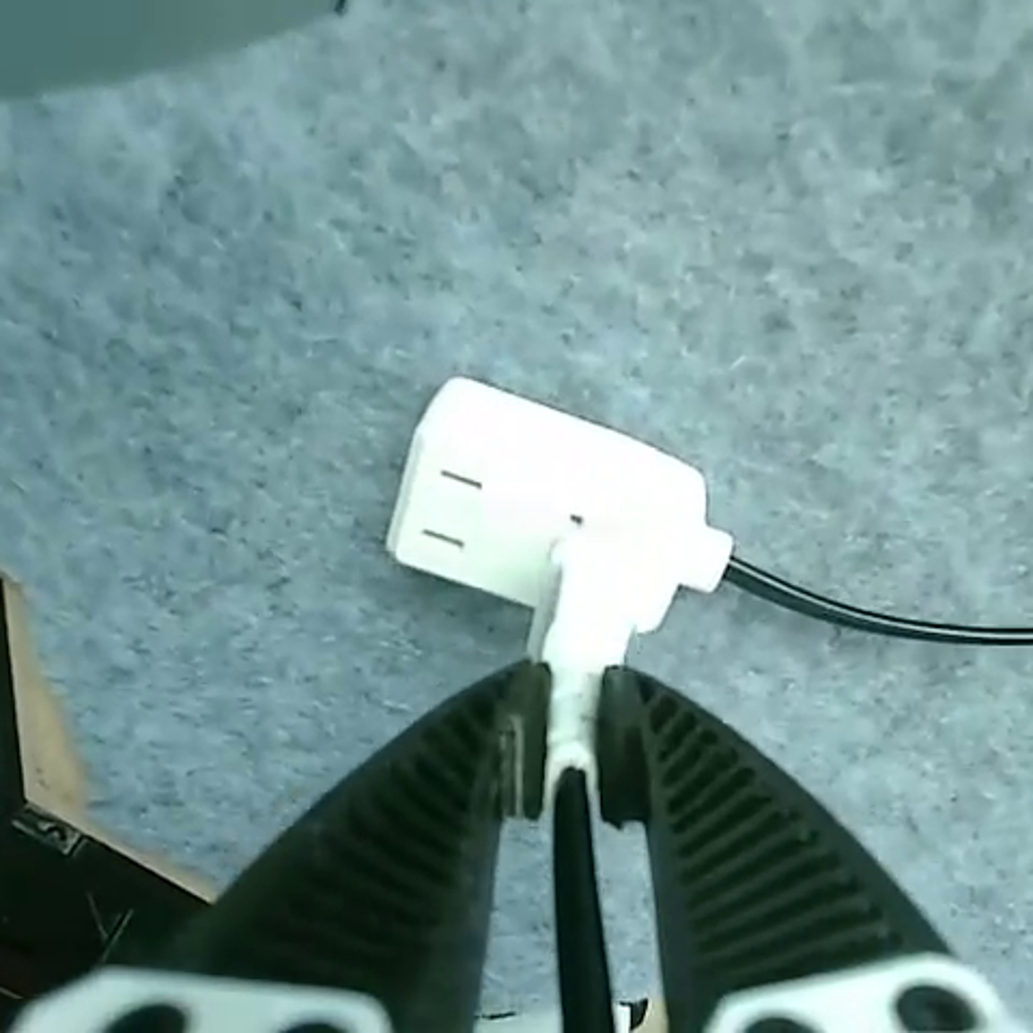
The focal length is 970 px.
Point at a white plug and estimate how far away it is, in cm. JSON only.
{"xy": [506, 472], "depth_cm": 15.8}
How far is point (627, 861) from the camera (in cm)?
21.8
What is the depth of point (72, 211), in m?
0.155
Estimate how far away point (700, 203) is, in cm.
15.3
